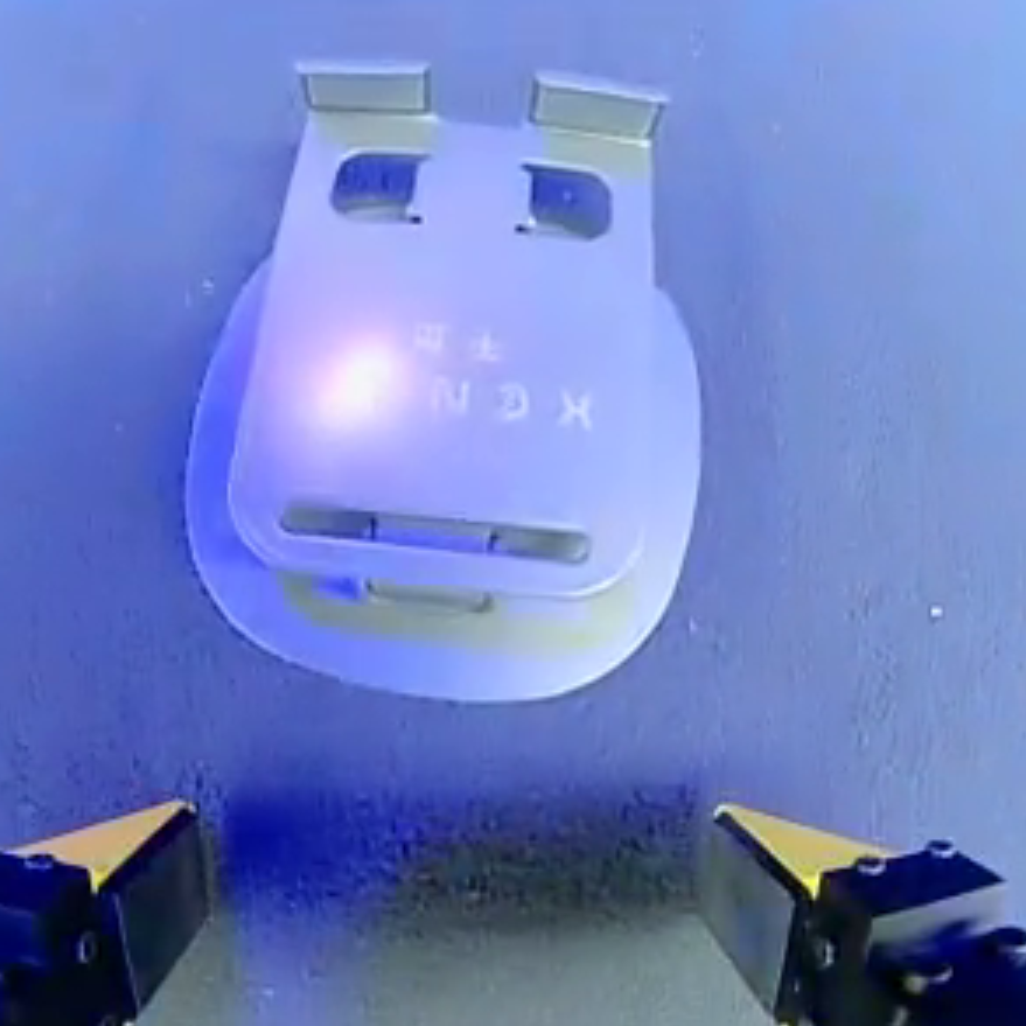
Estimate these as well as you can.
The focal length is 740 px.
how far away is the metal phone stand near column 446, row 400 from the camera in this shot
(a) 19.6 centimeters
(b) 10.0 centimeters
(b) 10.0 centimeters
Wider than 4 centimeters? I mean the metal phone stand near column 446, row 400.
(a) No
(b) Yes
(b) Yes
